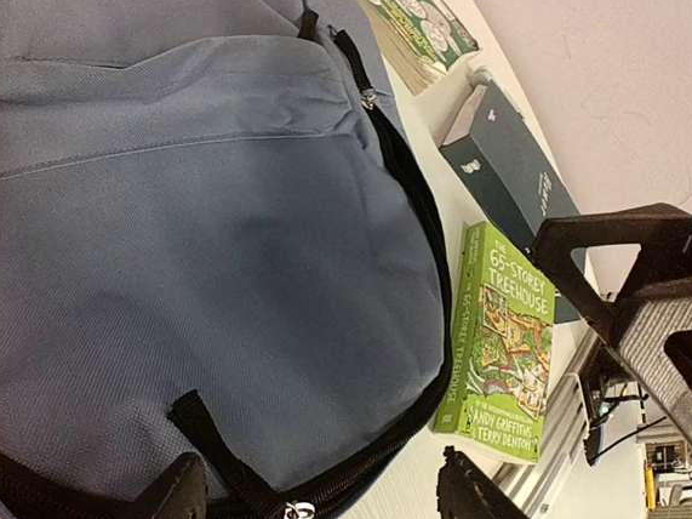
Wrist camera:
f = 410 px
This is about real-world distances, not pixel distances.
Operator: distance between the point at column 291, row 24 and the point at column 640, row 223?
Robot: Approximately 221 mm.
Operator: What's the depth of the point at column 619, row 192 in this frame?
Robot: Estimated at 610 mm.
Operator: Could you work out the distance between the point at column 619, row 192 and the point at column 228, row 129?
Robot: The distance is about 679 mm.
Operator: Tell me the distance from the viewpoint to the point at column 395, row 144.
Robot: Roughly 277 mm.
